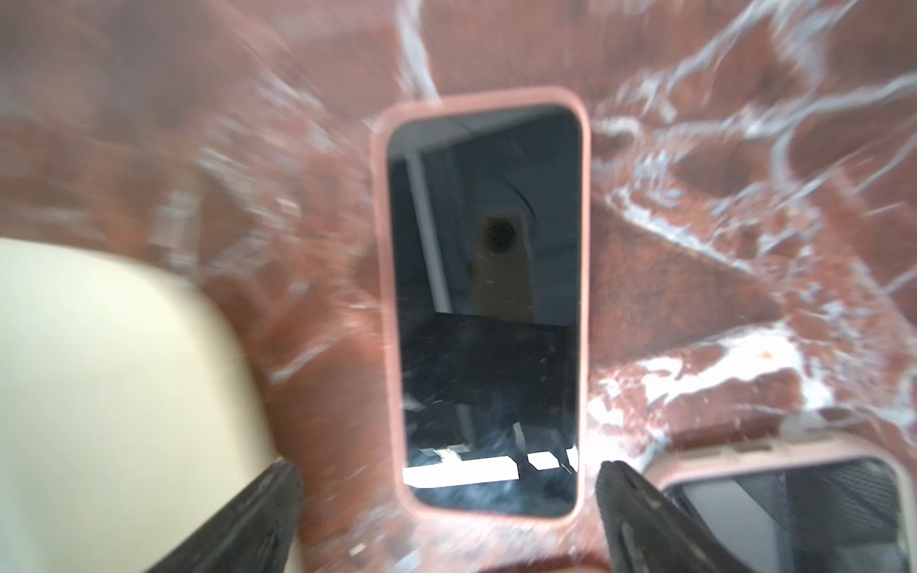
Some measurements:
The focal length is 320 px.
Question: Give me the side offset to the pink-cased phone, measured from the fingertips. Measure in millimeters. Tell me briefly.
Answer: Probably 13 millimetres right.

Question: How far forward along the tool axis does the pink-cased phone sit relative to the gripper's fingertips? Measure in millimeters. Tell me briefly.
Answer: Around 49 millimetres to go.

